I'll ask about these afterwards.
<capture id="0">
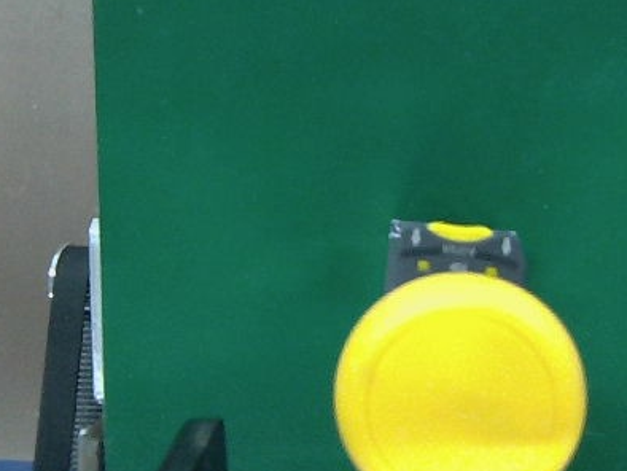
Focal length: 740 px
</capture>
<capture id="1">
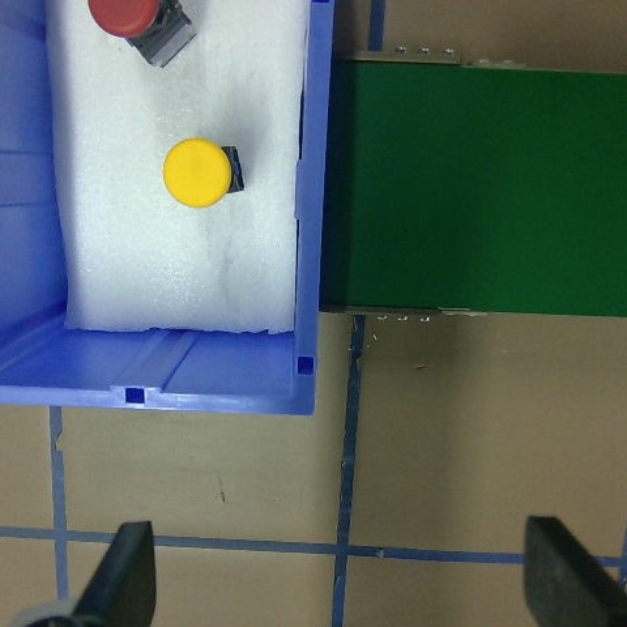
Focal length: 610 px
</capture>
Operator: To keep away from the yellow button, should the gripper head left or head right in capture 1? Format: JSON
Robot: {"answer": "right"}
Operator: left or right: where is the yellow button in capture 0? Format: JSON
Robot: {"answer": "right"}
